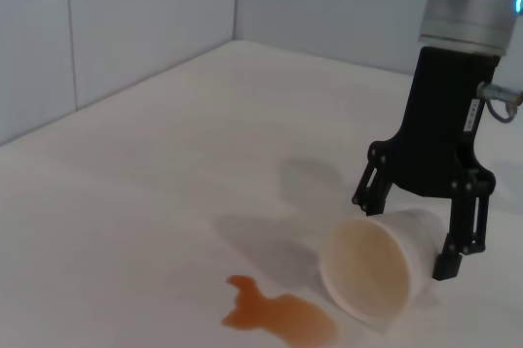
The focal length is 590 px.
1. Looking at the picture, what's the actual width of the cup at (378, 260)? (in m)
Approximately 0.076 metres.
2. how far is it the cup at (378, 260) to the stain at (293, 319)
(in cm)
I get 7.1 centimetres.
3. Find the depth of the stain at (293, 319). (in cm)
40.1 centimetres.
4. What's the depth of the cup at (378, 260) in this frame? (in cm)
About 40.8 centimetres.
